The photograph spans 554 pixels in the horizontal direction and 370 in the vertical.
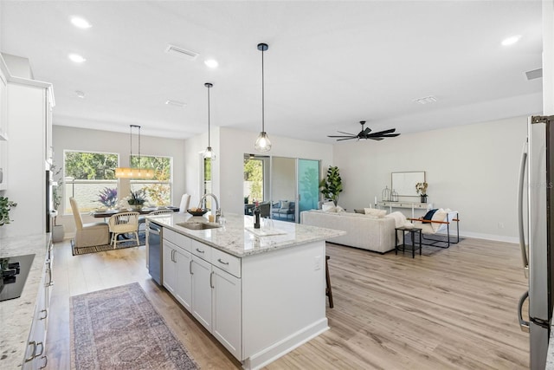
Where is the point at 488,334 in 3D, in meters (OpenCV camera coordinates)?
(1.92, 1.36, 2.37)

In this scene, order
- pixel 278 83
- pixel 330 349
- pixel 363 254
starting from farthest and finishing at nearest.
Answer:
pixel 363 254 > pixel 278 83 > pixel 330 349

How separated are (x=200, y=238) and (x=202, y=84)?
2.42m

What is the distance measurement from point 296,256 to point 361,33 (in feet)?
7.10

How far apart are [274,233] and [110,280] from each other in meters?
2.81

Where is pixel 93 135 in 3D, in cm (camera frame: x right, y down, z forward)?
(-478, -129, 683)

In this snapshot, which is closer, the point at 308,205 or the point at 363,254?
the point at 363,254

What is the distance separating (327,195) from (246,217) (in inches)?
223

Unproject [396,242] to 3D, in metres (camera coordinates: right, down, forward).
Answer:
(2.33, 1.12, 5.12)

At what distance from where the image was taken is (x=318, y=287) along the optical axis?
96.3 inches

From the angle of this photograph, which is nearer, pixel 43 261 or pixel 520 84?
pixel 43 261

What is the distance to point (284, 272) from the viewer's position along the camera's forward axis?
2170mm

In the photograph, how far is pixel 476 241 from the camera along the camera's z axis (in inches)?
239

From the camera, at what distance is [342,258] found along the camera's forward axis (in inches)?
184

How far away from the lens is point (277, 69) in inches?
128

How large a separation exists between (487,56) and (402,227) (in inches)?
125

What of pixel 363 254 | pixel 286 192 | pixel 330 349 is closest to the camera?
pixel 330 349

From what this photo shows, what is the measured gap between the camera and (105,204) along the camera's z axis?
7.07 m

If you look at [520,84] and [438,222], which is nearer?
[520,84]

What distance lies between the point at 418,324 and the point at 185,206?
6.22 m

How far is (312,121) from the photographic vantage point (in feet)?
19.7

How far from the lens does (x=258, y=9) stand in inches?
84.4

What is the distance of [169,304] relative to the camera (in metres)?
2.99
